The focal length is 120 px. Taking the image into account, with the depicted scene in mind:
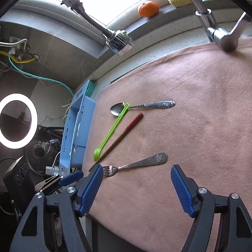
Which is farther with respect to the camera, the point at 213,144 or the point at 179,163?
the point at 179,163

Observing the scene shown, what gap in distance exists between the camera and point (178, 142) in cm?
15.7

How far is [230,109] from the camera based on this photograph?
111 millimetres

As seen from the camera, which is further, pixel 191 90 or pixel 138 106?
pixel 138 106

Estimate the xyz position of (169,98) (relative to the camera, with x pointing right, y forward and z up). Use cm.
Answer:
(7.4, 19.1, 4.7)

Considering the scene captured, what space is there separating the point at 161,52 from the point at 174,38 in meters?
0.075

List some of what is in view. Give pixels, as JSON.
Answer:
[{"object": "orange", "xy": [148, 7]}]

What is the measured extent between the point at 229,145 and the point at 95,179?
0.151 m

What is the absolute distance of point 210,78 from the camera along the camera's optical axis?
0.465 feet

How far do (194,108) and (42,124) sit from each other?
0.733 metres

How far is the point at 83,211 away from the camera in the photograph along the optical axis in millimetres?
61

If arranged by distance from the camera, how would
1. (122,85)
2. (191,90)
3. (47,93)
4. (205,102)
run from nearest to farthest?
(205,102) < (191,90) < (122,85) < (47,93)

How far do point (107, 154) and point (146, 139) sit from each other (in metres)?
0.116

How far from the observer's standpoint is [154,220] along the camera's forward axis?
141 mm

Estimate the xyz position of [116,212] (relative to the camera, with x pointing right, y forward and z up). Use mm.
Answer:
(-23, 201, -178)

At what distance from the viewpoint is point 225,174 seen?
94mm

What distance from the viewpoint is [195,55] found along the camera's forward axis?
0.559 ft

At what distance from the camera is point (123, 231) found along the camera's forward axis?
0.566 ft
